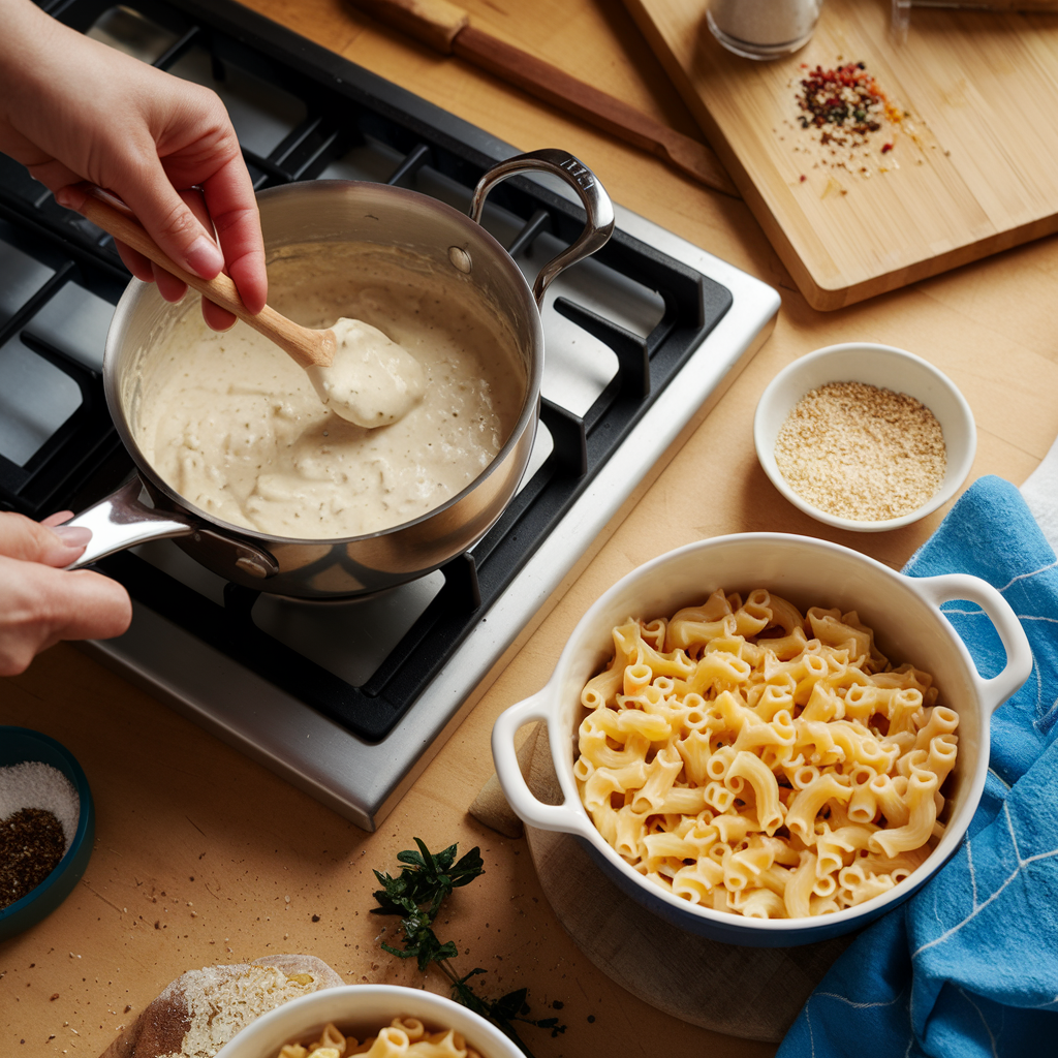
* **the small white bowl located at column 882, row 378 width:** 11.6 centimeters
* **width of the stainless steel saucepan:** 19.5 centimeters
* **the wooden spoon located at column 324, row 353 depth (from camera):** 80.6 centimeters
